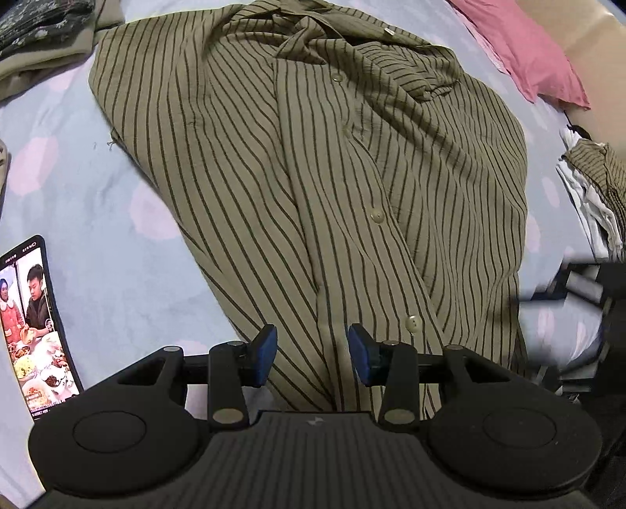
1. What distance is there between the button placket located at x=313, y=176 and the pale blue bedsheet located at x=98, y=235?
About 18.3 cm
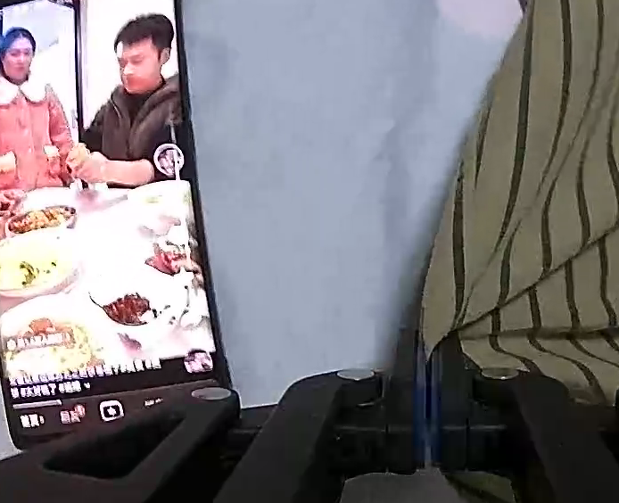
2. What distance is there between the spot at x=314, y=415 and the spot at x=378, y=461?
About 1.5 cm
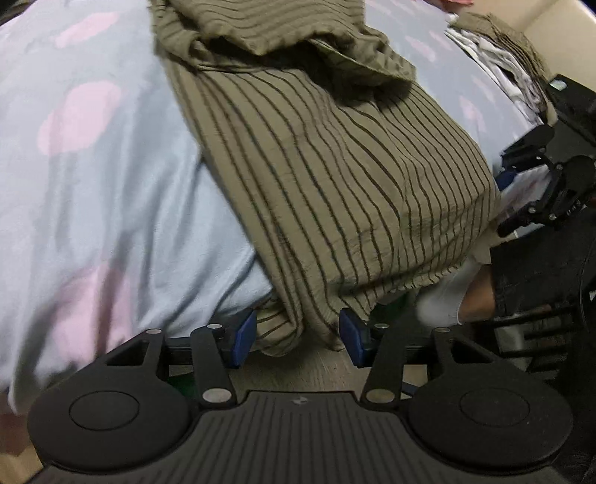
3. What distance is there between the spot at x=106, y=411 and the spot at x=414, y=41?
About 51.2 cm
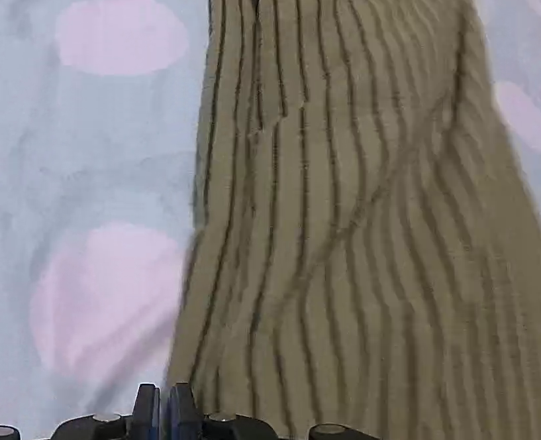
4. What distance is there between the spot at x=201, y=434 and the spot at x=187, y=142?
About 13.3 cm
